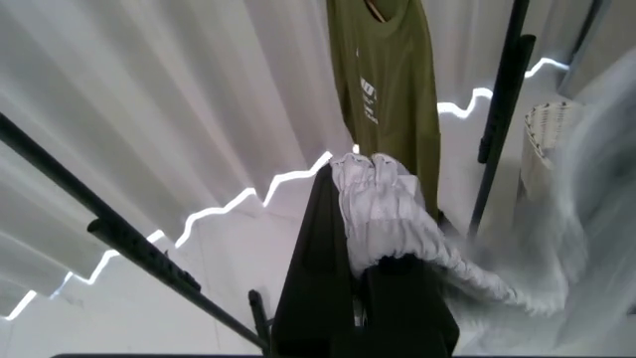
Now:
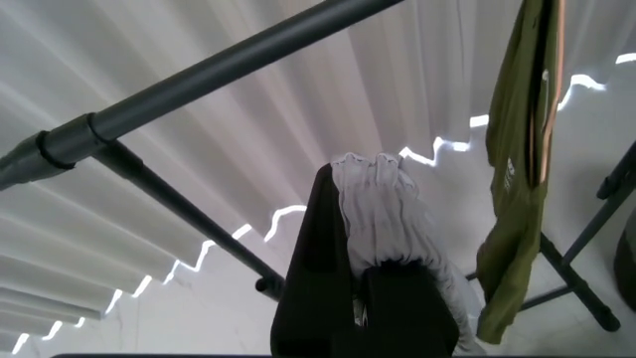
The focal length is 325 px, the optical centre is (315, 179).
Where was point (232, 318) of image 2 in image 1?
[126, 334]
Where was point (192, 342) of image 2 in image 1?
out of view
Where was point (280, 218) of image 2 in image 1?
[194, 222]
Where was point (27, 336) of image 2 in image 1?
out of view
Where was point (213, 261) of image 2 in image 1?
[113, 272]
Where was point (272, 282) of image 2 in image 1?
[111, 224]
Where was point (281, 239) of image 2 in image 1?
[193, 244]
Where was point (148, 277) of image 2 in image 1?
[29, 296]
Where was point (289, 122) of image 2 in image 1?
[194, 108]
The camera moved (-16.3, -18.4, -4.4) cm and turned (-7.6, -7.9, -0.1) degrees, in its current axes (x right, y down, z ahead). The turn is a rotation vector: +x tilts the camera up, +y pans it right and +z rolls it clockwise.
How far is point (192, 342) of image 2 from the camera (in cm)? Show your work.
Same point in image 1: out of view, so can't triangulate
Depth ≈ 131.9 cm
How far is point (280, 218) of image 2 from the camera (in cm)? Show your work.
Same point in image 1: (194, 222)
Lens distortion: small
Corrected for the turn = (194, 222) rotated by (7.6, 7.9, 0.1) degrees = (244, 178)
Disparity in y = 178 − 218 = -40 px
Pixels from centre = 178 − 179 = -1 px
Depth = (focal length × move down − pixels from centre × move ahead) ÷ disparity = (325 × (-18.4) − (-1) × (-4.4)) ÷ (-40) = (-5980 − 4.4) ÷ (-40) = -5984.4 ÷ (-40) = 149.6 cm
